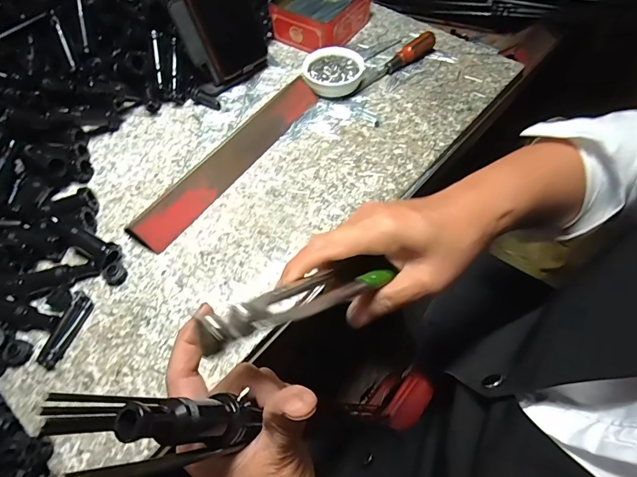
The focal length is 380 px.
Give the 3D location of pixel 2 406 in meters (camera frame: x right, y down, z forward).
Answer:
(-0.239, 0.127, 0.290)

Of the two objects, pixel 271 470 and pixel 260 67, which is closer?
pixel 271 470

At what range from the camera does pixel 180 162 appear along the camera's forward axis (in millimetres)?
422

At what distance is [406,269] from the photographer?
0.796ft

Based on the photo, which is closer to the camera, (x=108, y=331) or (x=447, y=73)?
(x=108, y=331)

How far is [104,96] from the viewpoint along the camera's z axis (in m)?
0.435

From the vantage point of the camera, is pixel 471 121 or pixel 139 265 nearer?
pixel 139 265

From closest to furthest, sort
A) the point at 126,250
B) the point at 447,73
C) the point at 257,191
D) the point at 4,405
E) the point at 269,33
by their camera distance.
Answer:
the point at 4,405 < the point at 126,250 < the point at 257,191 < the point at 447,73 < the point at 269,33

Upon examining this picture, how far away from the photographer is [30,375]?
30.3 centimetres

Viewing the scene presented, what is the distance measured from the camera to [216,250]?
36.0 centimetres

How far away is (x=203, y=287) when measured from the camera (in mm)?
340

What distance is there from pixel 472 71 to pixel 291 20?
0.245m

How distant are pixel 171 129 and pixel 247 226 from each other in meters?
0.174

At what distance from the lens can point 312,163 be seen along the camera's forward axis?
0.417 m

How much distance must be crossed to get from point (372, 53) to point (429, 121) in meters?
0.153

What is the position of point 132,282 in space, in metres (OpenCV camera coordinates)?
(-0.166, 0.040, 0.344)

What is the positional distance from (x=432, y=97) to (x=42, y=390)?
1.607 ft

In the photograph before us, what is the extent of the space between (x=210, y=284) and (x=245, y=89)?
273 mm

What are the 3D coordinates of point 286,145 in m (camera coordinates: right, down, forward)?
(-0.036, -0.104, 0.431)

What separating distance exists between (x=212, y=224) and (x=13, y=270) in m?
0.174

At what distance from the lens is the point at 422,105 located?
1.523ft

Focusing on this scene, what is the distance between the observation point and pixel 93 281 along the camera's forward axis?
34.5cm

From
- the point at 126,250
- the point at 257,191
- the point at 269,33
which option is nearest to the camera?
the point at 126,250
